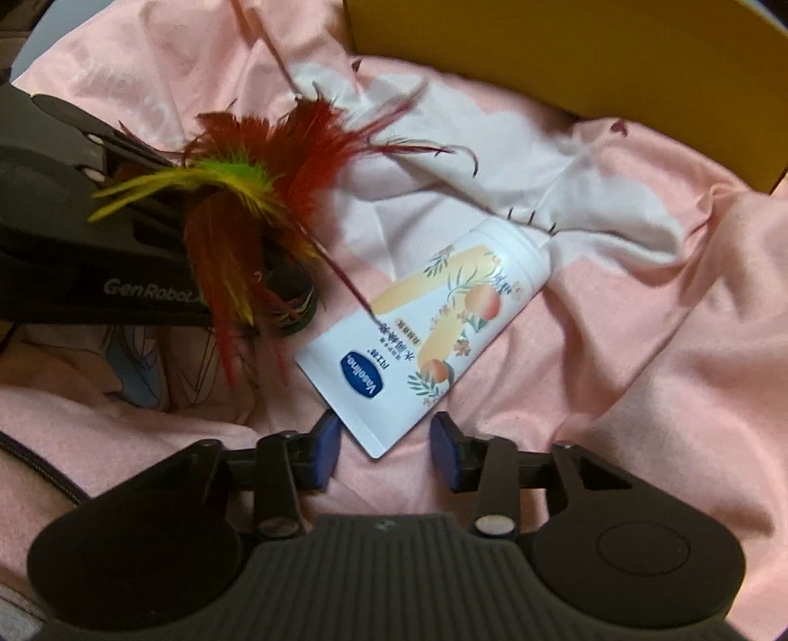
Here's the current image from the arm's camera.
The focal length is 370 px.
will need to grip the white lotion tube, how wide is it
Report lengths in mm.
Answer:
44 mm
If I drew a straight line from the yellow box located at column 590, row 54 to the white lotion tube located at column 433, row 336, how long would it be in mm?
Answer:
170 mm
Guess how far the white lotion tube is from the lens. Report lengths in mm.
Answer:
137 mm
